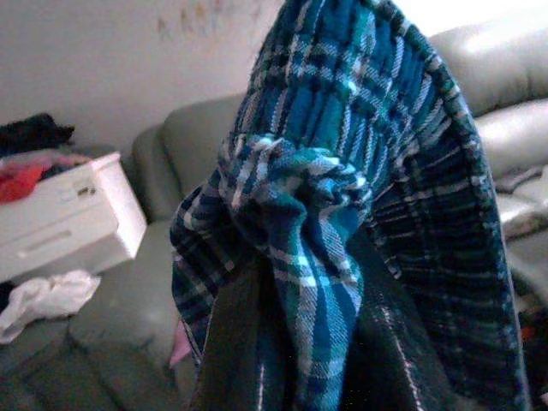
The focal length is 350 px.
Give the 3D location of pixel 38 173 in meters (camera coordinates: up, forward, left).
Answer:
(0.084, 0.864, 0.597)

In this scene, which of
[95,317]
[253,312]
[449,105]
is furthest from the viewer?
[95,317]

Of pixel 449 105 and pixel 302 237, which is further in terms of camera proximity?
pixel 449 105

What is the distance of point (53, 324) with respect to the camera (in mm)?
797

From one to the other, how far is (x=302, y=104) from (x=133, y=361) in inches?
34.97

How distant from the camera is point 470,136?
3.59 inches

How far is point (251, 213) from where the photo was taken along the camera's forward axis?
6.8 centimetres

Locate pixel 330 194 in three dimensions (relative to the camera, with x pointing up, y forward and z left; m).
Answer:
(0.002, 0.063, -0.010)

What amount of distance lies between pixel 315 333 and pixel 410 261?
0.07 metres

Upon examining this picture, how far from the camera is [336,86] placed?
7.1cm

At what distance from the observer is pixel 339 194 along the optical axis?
0.211ft

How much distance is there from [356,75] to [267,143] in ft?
0.08

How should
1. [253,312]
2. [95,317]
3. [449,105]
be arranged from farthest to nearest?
[95,317] → [449,105] → [253,312]

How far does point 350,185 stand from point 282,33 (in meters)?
0.04

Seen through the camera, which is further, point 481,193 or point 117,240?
point 117,240

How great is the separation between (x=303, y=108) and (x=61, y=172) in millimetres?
983

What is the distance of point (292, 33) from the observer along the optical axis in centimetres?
7.2

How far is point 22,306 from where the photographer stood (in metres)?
0.78

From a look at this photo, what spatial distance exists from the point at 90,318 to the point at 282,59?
2.899 ft

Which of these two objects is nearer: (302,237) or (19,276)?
(302,237)

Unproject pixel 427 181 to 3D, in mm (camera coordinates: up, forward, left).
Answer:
(7, 100, -44)

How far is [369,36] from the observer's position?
0.239 feet

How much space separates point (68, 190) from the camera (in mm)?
864
